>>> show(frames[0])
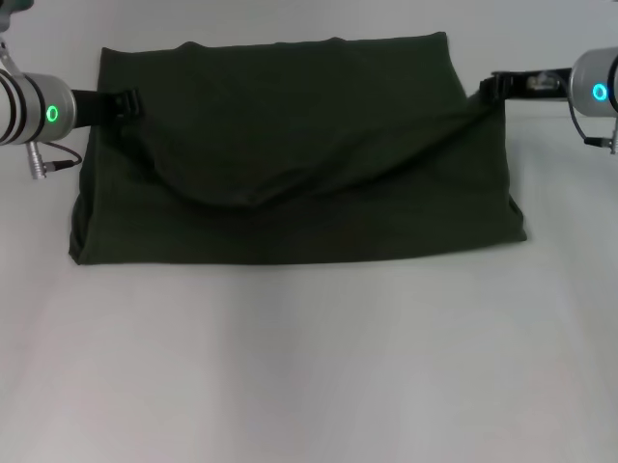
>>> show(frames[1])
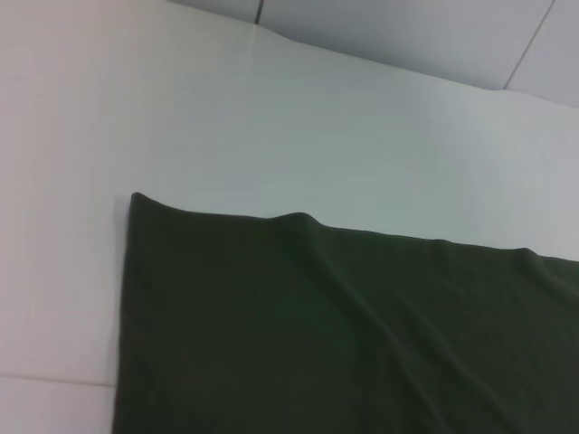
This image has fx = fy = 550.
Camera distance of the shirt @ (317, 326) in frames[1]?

Looking through the camera, the shirt @ (317, 326) in frames[1] is about 0.366 metres away.

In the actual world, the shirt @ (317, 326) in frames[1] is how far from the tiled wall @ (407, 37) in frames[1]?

The Euclidean distance from the shirt @ (317, 326) in frames[1] to the tiled wall @ (407, 37) in frames[1] measures 0.540 metres.

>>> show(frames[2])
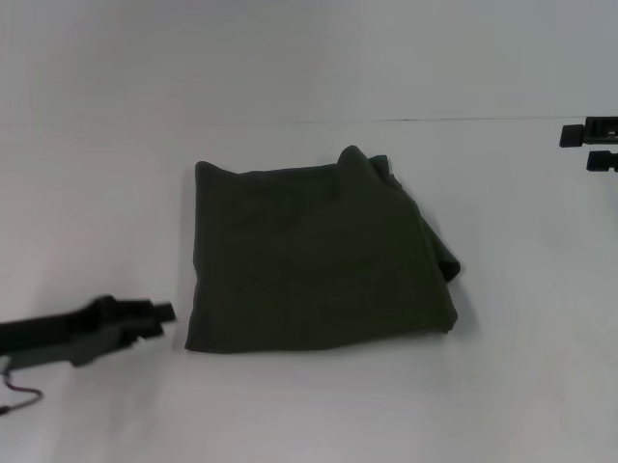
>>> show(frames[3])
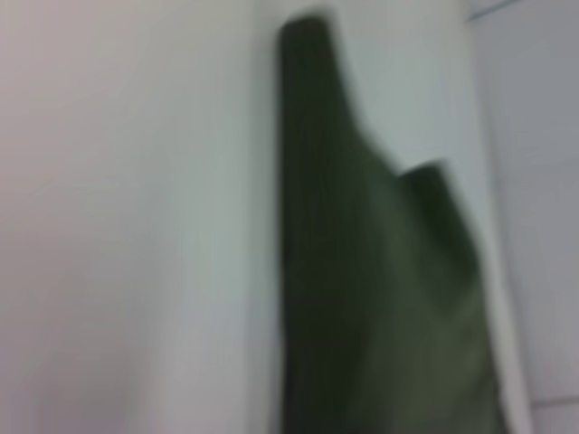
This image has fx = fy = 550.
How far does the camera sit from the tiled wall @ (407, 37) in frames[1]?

Measured from the camera, the tiled wall @ (407, 37) in frames[1] is 0.770 metres away.

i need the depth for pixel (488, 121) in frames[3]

The distance between the lens and pixel (488, 121) in frames[3] is 0.917 metres.

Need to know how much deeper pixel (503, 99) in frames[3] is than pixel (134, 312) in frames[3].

The depth gap between pixel (134, 312) in frames[3] and the farther pixel (503, 99) in frames[3] is 0.886 metres.

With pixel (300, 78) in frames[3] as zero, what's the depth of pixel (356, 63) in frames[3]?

The range offset of pixel (356, 63) in frames[3] beyond pixel (300, 78) in frames[3] is 0.089 metres.

